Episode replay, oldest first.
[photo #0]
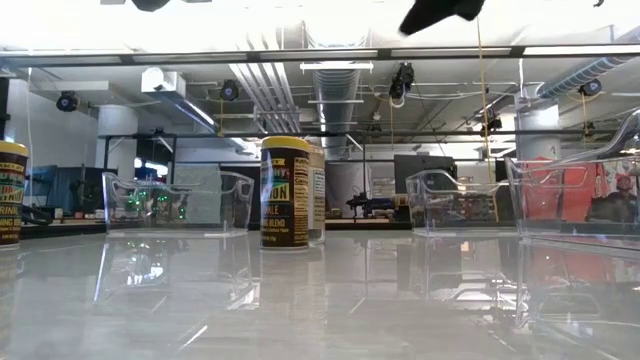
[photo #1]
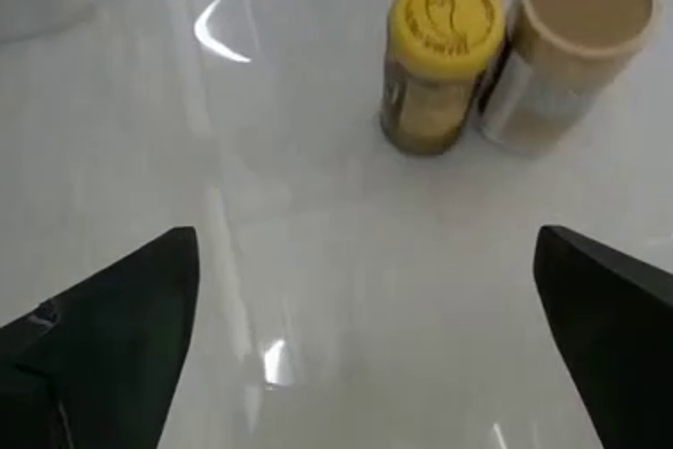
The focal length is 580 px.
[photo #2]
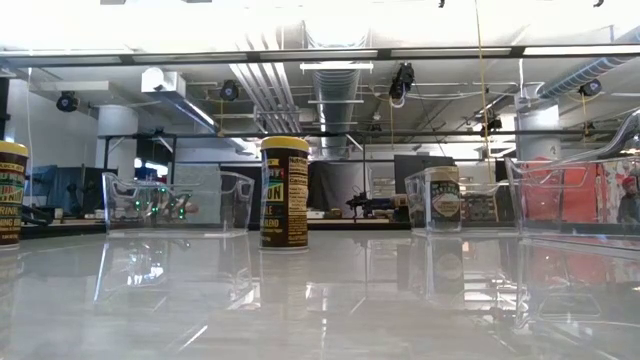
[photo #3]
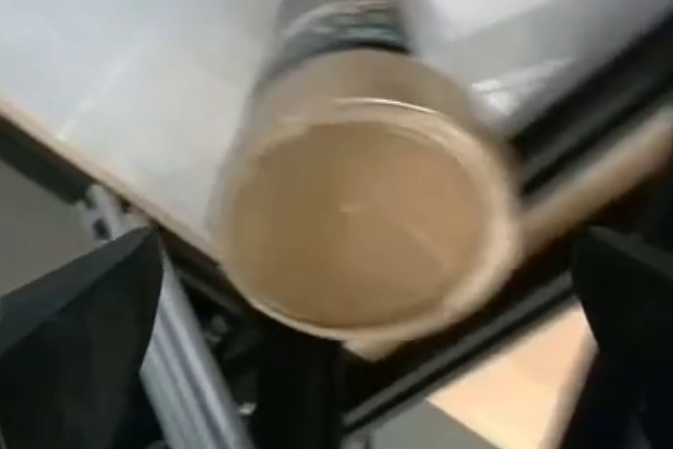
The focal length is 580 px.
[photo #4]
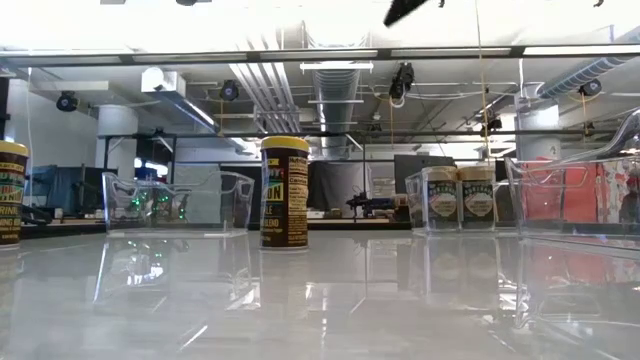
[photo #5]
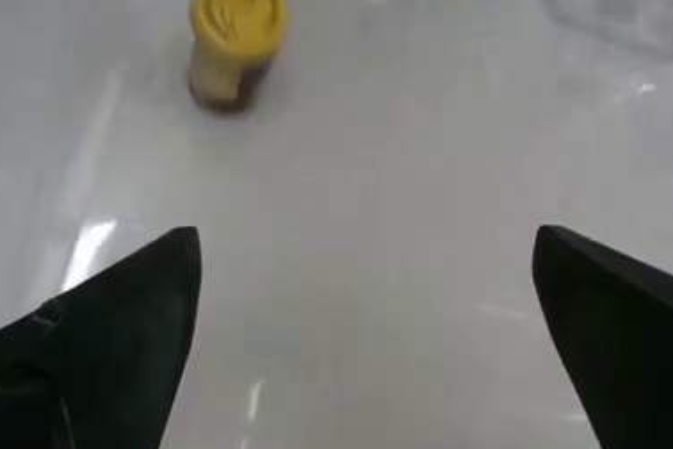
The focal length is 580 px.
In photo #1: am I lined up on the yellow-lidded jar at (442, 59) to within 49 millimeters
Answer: yes
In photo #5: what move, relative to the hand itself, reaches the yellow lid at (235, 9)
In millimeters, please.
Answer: 55 millimeters left, 25 millimeters up and 197 millimeters forward.
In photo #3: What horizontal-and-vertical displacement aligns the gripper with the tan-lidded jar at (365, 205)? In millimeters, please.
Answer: That's 2 millimeters left and 5 millimeters up.
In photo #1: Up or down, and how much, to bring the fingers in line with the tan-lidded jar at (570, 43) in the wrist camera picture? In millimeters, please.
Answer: Jog 18 millimeters up.
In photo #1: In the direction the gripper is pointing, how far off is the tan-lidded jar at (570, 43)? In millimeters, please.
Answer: 139 millimeters along the approach axis.
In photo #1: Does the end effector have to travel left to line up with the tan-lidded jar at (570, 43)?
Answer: no
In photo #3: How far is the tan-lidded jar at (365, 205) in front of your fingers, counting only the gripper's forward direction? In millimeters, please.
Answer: About 12 millimeters, forward only.
